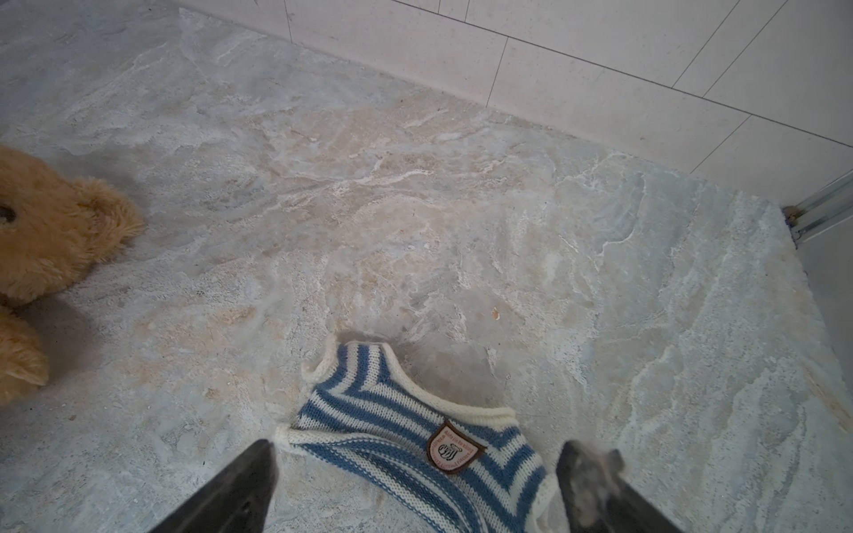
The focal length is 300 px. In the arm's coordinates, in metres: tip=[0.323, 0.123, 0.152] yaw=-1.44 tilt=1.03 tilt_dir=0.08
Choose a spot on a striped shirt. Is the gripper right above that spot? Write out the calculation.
Striped shirt: at (369, 405)
Where the gripper would land: (388, 476)
Gap right in the picture ≈ -0.016 m
Gap up in the picture ≈ 0.041 m
Picture right, in the arm's axes = (cos(yaw), sin(yaw)) = (cos(-1.44), sin(-1.44)) = (0.130, -0.991)
Picture up, in the arm's axes = (-sin(yaw), cos(yaw)) = (0.991, 0.130)
Move = gap right * picture right + gap up * picture up = -0.016 * (0.130, -0.991) + 0.041 * (0.991, 0.130) = (0.039, 0.021) m
Goal = tip + move = (0.323, 0.123) + (0.039, 0.021) = (0.362, 0.144) m
Distance to move = sqrt(0.039^2 + 0.021^2) = 0.044 m
Lined up (within 0.02 m)? 0.044 >= 0.02, so no
